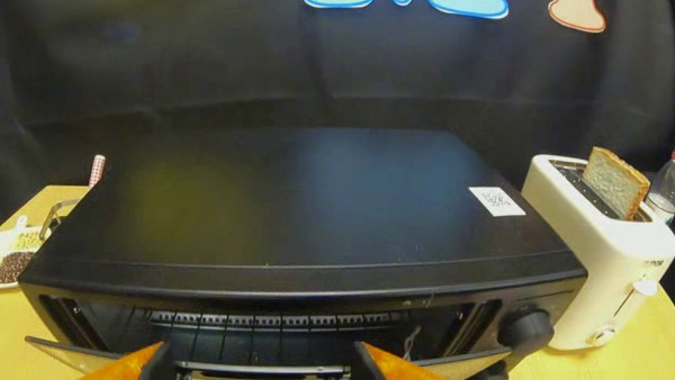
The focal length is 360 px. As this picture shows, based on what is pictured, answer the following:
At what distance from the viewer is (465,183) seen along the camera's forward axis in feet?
0.848

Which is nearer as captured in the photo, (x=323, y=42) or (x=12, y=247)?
(x=12, y=247)

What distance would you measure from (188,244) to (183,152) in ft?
0.461

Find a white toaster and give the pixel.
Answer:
[610, 255]

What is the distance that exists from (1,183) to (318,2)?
82.8 centimetres

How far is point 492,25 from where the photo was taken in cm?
55.0

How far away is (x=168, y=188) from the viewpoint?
0.232m

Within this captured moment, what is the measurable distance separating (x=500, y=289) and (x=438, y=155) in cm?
16.9

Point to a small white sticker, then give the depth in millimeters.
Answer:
(496, 200), 238 millimeters

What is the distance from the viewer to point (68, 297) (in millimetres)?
142

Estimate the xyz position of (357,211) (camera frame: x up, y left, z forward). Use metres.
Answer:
(-0.015, -0.012, 0.217)

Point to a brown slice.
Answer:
[615,182]

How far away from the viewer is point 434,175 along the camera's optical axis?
26.8 cm

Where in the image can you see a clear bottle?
(669, 182)

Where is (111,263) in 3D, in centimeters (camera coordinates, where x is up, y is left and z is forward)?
(-4.4, 11.5, 15.7)

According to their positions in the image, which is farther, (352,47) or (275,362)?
(352,47)

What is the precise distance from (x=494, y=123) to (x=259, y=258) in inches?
24.08

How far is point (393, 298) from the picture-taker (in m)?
0.156

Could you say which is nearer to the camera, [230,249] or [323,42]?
[230,249]

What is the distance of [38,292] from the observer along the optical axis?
0.138 meters

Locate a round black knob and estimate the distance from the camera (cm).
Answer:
[528,327], 17.3 cm

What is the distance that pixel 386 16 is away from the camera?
1.753 ft

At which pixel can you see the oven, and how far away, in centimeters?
(306, 244), 18.4 centimeters
